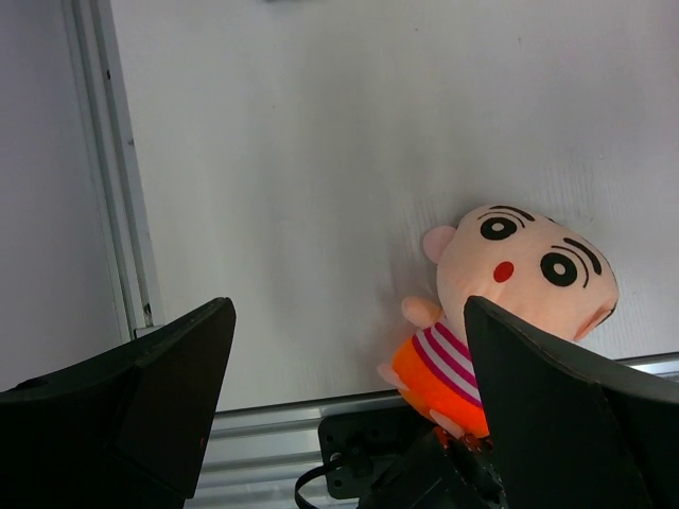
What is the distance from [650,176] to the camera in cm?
33.1

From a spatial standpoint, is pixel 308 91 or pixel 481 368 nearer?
pixel 481 368

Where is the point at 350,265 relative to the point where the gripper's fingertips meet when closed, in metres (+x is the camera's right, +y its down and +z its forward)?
(0.004, -0.010, 0.212)

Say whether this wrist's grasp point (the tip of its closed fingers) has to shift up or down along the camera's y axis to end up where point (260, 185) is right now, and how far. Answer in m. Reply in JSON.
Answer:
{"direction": "up", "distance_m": 0.081}

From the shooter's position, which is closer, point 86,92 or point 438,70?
point 438,70

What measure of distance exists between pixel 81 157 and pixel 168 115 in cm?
11.0

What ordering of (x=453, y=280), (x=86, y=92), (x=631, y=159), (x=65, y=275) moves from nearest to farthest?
(x=453, y=280) → (x=631, y=159) → (x=65, y=275) → (x=86, y=92)

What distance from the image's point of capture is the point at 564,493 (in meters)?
0.080

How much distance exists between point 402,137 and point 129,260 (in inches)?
11.27

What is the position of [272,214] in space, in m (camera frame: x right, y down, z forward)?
(-0.064, -0.036, 0.368)

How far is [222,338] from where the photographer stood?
0.136 meters

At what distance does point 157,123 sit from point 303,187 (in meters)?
0.149

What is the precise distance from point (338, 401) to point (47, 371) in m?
0.244

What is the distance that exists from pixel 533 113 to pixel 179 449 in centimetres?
34.9

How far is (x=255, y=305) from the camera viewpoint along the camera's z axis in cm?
37.3

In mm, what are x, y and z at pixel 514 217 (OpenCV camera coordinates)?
(114, -25, 277)

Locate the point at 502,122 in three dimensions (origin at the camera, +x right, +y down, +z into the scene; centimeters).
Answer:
(13.1, -11.0, 34.2)

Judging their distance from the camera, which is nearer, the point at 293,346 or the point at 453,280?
the point at 453,280

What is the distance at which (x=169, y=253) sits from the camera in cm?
38.1

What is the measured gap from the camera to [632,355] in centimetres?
33.9

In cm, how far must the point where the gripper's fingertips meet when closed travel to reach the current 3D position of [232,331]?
4.2

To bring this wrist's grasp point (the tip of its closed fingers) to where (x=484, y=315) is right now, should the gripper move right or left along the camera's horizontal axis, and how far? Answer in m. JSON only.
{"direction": "right", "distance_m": 0.042}

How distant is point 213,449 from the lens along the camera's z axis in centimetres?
38.0

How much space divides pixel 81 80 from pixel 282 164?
0.232 metres

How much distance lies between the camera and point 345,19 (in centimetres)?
35.3

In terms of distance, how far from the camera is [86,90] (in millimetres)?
406

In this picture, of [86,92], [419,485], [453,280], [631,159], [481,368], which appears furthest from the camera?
[86,92]
